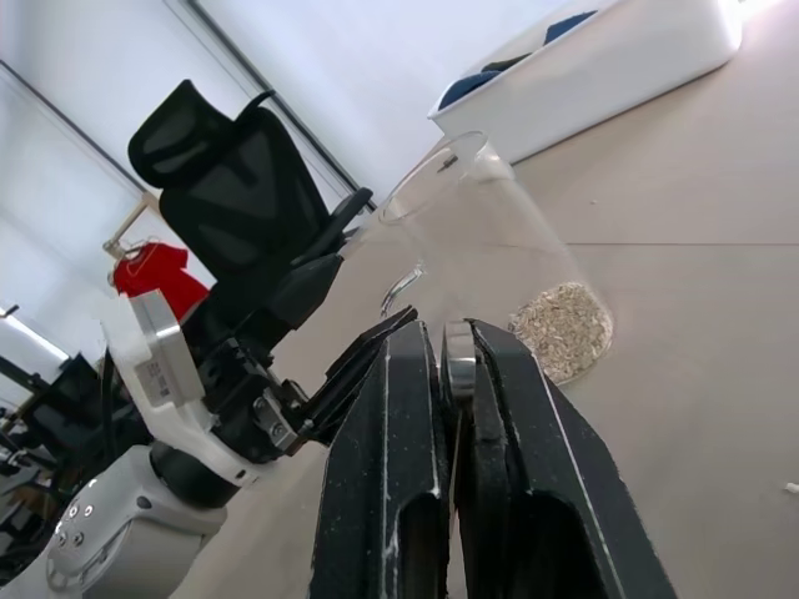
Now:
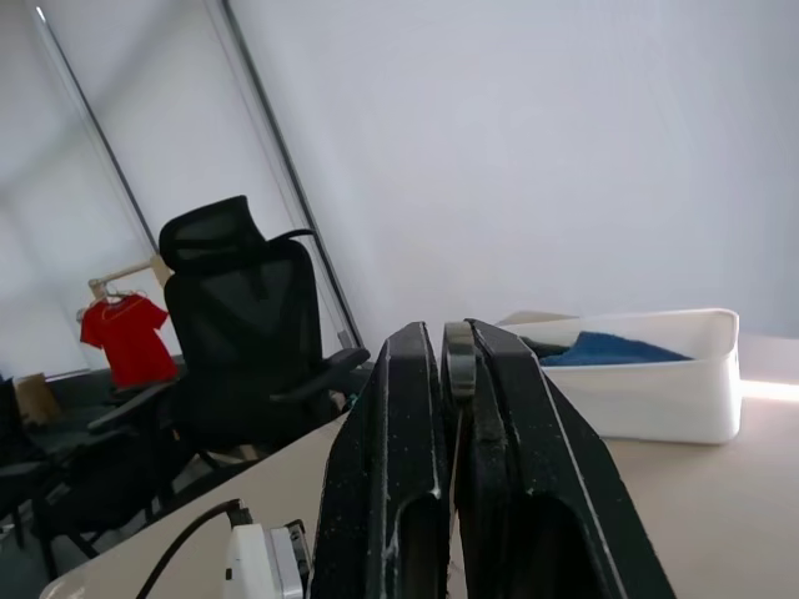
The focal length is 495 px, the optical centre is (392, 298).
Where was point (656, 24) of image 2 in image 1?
out of view
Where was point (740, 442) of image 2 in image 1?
[745, 53]
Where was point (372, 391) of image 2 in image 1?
on the gripper
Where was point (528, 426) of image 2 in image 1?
on the gripper
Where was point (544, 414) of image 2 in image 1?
on the gripper
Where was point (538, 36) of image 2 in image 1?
out of view
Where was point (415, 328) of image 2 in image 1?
on the gripper
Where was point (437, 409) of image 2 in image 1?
on the gripper
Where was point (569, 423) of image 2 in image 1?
on the gripper
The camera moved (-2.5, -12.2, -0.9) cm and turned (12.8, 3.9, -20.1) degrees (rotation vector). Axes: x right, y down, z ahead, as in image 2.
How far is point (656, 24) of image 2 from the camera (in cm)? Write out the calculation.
Match in image 1: out of view, so can't triangulate
Depth by eye ≈ 76.1 cm
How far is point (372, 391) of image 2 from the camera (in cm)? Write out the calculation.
Match in image 1: it moves with the camera, so can't triangulate
Depth by eye ≈ 7.5 cm
